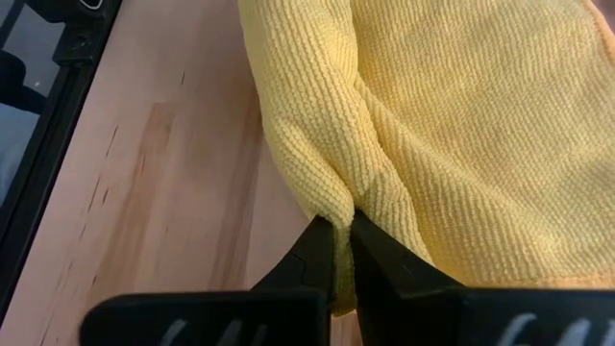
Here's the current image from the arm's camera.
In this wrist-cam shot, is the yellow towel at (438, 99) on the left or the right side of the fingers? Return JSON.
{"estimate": "right"}
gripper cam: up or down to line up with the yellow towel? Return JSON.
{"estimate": "up"}
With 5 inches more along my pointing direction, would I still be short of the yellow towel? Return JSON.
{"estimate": false}
